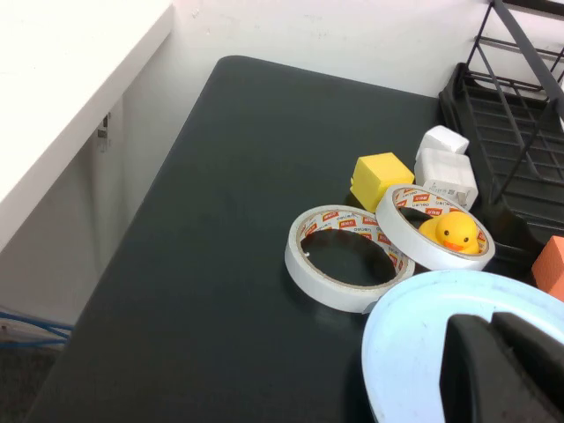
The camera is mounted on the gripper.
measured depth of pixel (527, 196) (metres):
0.493
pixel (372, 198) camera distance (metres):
0.457
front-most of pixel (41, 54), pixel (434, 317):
pixel (434, 317)
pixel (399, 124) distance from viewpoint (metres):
0.601
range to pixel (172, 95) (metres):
0.733
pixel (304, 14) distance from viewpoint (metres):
0.642
